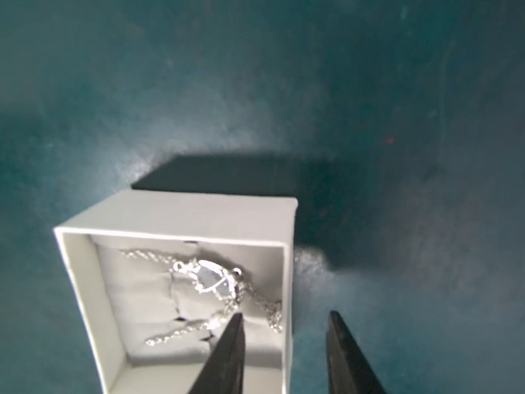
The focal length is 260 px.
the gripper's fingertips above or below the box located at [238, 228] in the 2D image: below
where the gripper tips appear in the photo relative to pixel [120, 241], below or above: below
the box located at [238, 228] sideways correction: left by 14 mm
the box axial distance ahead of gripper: 9 mm
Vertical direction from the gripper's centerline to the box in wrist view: up
